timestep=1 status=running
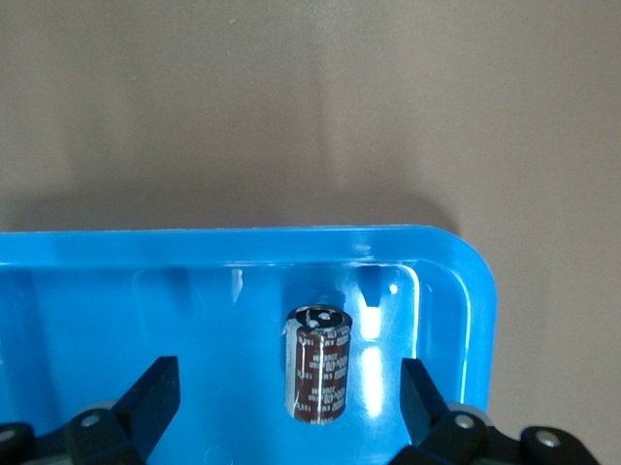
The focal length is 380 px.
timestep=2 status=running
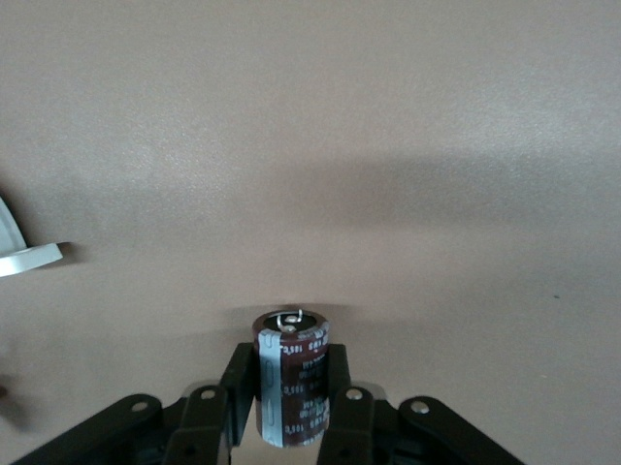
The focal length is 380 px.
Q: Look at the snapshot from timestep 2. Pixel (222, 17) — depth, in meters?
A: about 0.155 m
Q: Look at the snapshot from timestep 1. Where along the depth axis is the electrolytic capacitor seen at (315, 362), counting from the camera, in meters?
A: about 0.161 m
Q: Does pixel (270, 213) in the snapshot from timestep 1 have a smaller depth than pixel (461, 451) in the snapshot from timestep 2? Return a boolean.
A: false
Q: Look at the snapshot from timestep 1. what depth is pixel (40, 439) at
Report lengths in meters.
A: about 0.103 m
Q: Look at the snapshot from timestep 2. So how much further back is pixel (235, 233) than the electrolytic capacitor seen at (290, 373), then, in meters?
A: about 0.026 m
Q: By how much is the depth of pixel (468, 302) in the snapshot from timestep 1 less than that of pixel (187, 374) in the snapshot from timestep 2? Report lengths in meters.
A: 0.029 m
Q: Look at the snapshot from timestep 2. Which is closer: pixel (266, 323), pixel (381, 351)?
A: pixel (266, 323)
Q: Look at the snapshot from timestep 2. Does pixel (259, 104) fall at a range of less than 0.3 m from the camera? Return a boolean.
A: true
